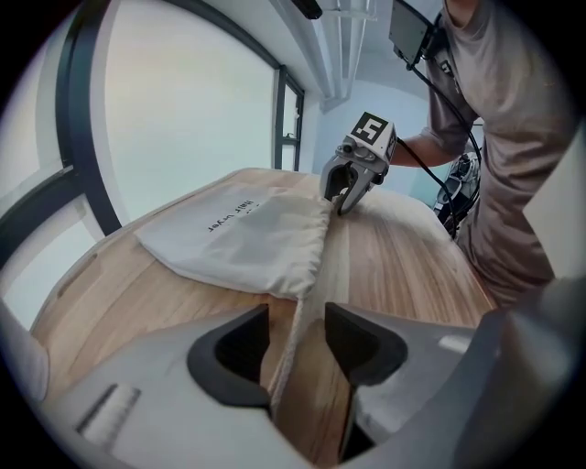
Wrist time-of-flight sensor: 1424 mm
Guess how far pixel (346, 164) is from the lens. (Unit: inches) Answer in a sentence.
It's roughly 9.7 inches from the lens.
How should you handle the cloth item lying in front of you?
Grip it gently by its drawstring or edge and pull slowly so it doesn't snag or slide off the table.
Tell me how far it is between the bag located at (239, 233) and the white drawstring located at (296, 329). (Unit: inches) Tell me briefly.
Approximately 4.3 inches.
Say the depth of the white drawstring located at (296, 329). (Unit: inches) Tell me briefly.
Looks like 3.8 inches.
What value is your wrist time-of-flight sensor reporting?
My wrist time-of-flight sensor is reporting 1424 mm.
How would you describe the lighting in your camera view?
Bright and even
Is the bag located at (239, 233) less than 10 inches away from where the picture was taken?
Yep.
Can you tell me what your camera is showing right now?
A pale cloth drawstring bag lies on a wooden table between two grippers, with a person standing on the right and large windows on the left.
